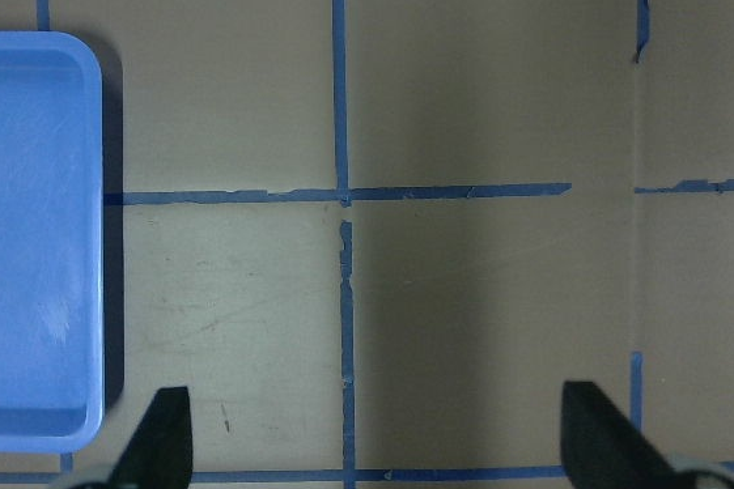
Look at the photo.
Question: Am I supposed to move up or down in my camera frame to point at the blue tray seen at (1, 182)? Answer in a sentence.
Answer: Per the wrist feed, pointing the jaws at the blue tray seen at (1, 182) needs a move up.

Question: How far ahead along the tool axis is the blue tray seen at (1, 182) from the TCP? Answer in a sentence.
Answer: Moving straight along its axis, the tool tip reaches the level of the blue tray seen at (1, 182) after 340 mm.

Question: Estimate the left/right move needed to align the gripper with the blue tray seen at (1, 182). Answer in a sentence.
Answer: With respect to the gripper tips, the lateral displacement of the blue tray seen at (1, 182) is 277 mm to the left.

